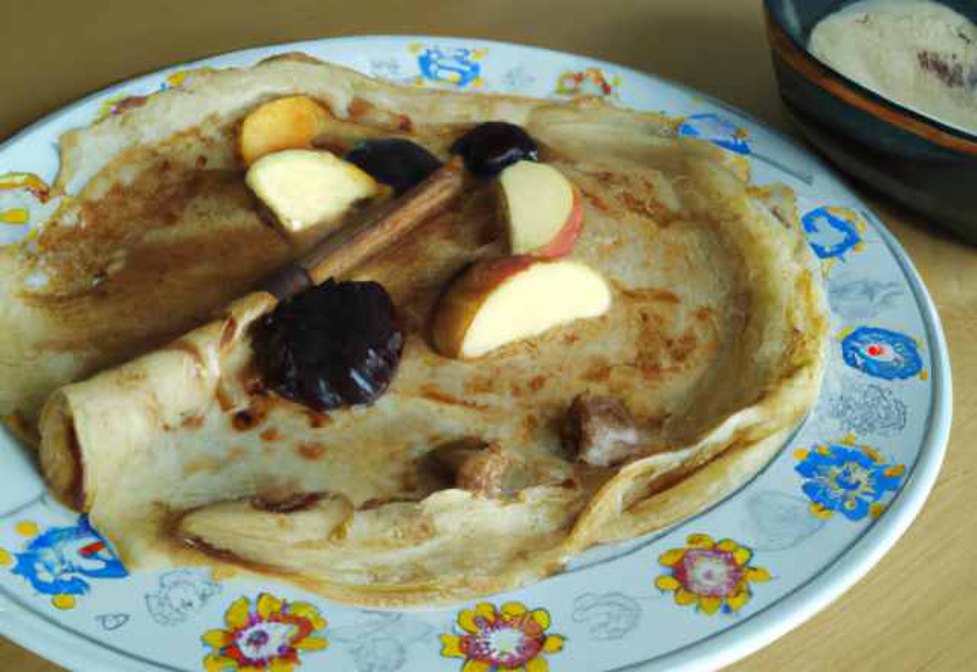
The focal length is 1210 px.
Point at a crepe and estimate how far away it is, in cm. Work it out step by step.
Position in the image: (487, 414)
Opposite edges: (90, 518), (817, 274)
Size in the image = √((817 - 90)² + (518 - 274)²) = 767 px
Real size ≈ 19.8 cm
Distance from the camera = focal length · real size / size in the image = 1210 · 19.8 / 767 = 31.2 cm
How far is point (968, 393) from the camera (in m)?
0.341
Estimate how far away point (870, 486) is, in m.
0.295
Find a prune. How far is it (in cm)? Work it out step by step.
Position in the image: (330, 344)
Opposite edges: (258, 367), (400, 324)
Size in the image = √((400 - 258)² + (367 - 324)²) = 148 px
Real size ≈ 3.9 cm
Distance from the camera = focal length · real size / size in the image = 1210 · 3.9 / 148 = 31.9 cm
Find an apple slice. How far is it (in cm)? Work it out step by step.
Position in the image: (513, 303)
Opposite edges: (431, 326), (603, 278)
Size in the image = √((603 - 431)² + (326 - 278)²) = 179 px
Real size ≈ 4.9 cm
Distance from the camera = focal length · real size / size in the image = 1210 · 4.9 / 179 = 33.1 cm
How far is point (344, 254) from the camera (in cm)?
34.4
